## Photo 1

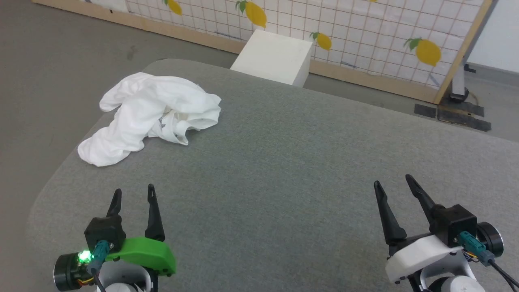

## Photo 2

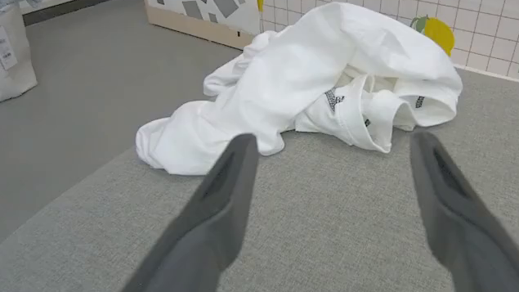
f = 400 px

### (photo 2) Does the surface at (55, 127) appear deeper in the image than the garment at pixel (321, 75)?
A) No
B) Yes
B) Yes

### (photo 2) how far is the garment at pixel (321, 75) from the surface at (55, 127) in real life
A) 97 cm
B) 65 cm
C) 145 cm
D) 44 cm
A) 97 cm

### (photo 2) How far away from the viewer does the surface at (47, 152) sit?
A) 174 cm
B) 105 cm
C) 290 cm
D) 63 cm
B) 105 cm

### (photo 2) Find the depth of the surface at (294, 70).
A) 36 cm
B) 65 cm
A) 36 cm

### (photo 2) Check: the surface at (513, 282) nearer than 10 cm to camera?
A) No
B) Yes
B) Yes

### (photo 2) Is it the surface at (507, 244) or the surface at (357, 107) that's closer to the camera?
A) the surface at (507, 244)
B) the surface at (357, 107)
A) the surface at (507, 244)

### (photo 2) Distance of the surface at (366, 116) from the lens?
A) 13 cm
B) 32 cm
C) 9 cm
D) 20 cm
B) 32 cm

